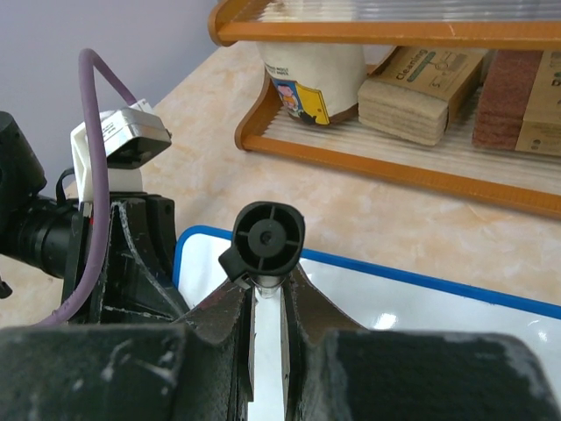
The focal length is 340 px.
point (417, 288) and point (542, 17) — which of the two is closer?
point (417, 288)

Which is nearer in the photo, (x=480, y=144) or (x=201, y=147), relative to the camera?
(x=480, y=144)

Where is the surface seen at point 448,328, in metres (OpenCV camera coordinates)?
(0.086, 0.059, 0.175)

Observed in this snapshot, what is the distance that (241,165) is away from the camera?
18.97 inches

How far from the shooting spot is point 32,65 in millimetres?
516

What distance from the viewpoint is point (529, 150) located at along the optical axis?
0.337m

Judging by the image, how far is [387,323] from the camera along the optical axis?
0.188 meters

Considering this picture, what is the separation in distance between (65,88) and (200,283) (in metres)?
0.507

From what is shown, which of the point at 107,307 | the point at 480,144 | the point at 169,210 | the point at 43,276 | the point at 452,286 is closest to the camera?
the point at 452,286

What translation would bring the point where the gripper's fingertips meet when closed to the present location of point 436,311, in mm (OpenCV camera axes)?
(85, 31, 28)

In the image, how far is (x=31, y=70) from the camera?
0.517 meters

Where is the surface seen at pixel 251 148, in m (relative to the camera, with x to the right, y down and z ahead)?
(-0.040, -0.088, 0.469)

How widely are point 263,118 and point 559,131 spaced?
0.336 meters

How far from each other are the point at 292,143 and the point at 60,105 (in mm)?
409

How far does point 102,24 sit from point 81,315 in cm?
53.0

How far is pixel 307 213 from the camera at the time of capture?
40.5 cm

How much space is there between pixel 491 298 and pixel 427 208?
0.682 ft

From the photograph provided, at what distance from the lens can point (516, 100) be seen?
319 millimetres

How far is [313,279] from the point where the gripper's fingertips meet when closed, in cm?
6.3

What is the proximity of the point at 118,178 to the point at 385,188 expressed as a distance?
0.910 feet

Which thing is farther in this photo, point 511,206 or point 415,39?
point 511,206

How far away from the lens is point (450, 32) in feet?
0.873

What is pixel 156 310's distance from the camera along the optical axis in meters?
0.241

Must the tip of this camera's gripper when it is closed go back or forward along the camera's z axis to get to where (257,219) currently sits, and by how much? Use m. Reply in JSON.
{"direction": "back", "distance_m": 0.067}

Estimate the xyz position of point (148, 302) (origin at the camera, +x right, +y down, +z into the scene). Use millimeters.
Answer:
(-94, 63, 243)

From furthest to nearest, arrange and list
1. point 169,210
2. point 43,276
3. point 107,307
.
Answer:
point 43,276
point 169,210
point 107,307

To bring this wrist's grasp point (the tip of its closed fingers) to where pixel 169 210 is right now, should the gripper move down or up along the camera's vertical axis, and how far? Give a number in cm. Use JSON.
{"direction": "up", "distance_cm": 2.2}
